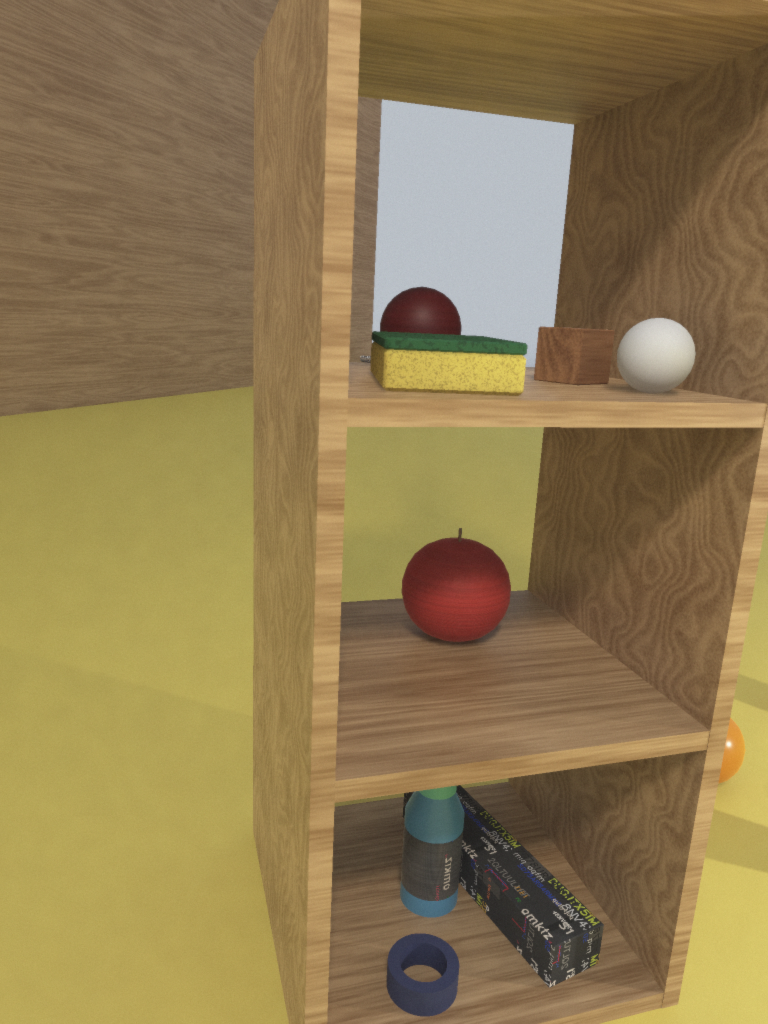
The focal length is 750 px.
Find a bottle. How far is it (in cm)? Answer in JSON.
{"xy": [432, 851], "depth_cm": 55.6}
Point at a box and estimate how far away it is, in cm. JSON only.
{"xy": [524, 898], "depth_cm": 54.7}
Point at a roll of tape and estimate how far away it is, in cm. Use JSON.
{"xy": [417, 991], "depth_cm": 48.6}
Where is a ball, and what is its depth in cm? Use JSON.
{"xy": [656, 355], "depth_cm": 41.7}
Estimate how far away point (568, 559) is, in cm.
62.1
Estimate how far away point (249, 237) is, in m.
4.194
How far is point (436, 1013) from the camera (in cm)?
49.2
